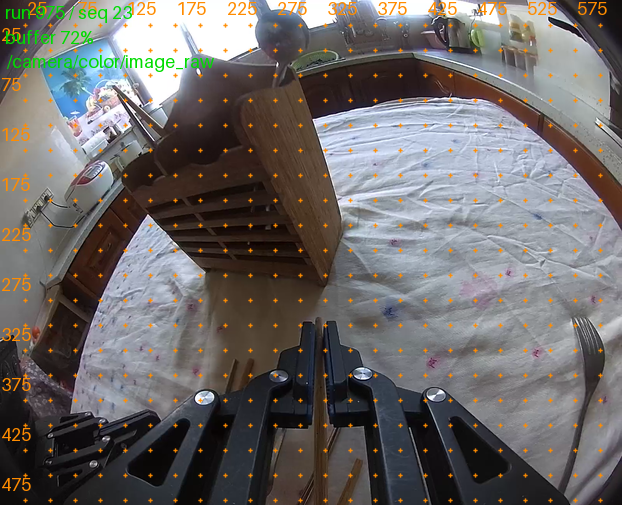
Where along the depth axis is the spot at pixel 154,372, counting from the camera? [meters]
0.176 meters
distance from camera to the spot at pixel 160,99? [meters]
1.494 meters
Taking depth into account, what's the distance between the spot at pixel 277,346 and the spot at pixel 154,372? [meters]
0.137 meters
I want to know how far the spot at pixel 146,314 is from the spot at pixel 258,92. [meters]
0.263 meters
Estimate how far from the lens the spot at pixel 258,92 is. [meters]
0.087 meters
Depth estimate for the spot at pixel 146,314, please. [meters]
0.228 meters
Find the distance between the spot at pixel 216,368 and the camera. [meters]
0.163 meters
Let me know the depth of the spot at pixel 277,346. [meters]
0.161 meters
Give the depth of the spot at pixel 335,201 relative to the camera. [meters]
0.185 meters
